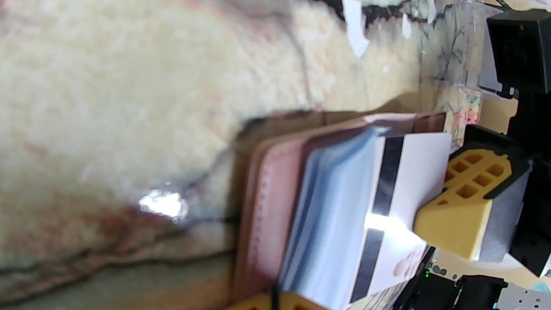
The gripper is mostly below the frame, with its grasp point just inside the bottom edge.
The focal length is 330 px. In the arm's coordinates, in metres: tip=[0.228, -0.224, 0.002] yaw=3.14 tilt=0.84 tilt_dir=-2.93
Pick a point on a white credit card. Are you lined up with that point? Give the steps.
White credit card: at (415, 171)
Where the gripper would land if it went straight down: (255, 294)
Gap right in the picture ≈ 0.081 m
Gap up in the picture ≈ 0.021 m
Picture right, in the arm's axes = (cos(yaw), sin(yaw)) = (cos(3.14), sin(3.14)) = (-1.000, 0.002)
Picture up, in the arm's axes = (-sin(yaw), cos(yaw)) = (-0.002, -1.000)
Move = gap right · picture right + gap up · picture up = 0.081 · (-1.000, 0.002) + 0.021 · (-0.002, -1.000) = (-0.081, -0.021) m
Target = tip + move = (0.228, -0.224) + (-0.081, -0.021) = (0.147, -0.245) m
Distance to move = √((-0.081)² + (-0.021)²) = 0.084 m
Lined up (within 0.02 m)? 0.084 ≥ 0.02, so no
